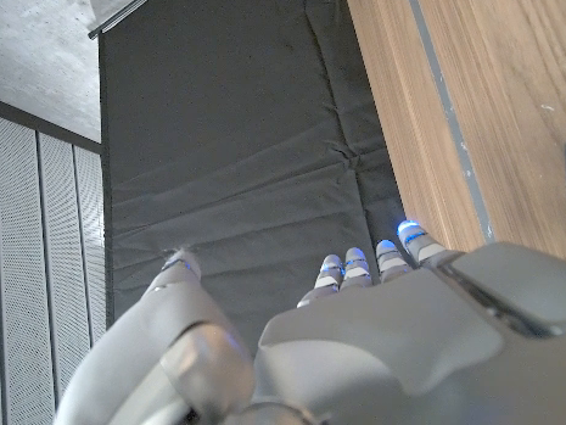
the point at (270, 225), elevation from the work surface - 28.5 cm.
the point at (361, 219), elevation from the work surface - 6.5 cm.
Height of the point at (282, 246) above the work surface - 26.3 cm.
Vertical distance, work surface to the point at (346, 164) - 6.9 cm.
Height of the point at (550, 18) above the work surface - 0.0 cm.
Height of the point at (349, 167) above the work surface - 6.4 cm.
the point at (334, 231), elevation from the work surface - 13.1 cm.
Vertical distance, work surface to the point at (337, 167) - 9.1 cm.
